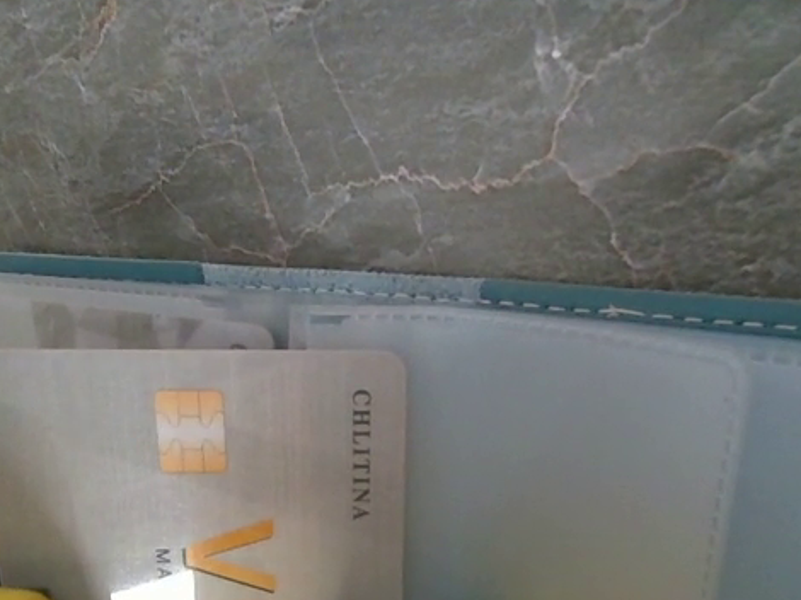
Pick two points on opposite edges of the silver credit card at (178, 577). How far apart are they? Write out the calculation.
Real size ~ 5.7 cm
Edge pixels: (2, 577), (403, 577)
Apparent size = 403 - 2 = 401 px
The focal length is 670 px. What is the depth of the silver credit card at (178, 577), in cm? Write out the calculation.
Distance = focal length * real size / apparent size = 670 * 5.7 / 401 = 9.5 cm
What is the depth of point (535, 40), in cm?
7.6
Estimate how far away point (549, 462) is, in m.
0.084
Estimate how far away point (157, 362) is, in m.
0.085
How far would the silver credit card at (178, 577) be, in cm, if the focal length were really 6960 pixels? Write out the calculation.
Distance = focal length * real size / apparent size = 6960 * 5.7 / 401 = 98.9 cm
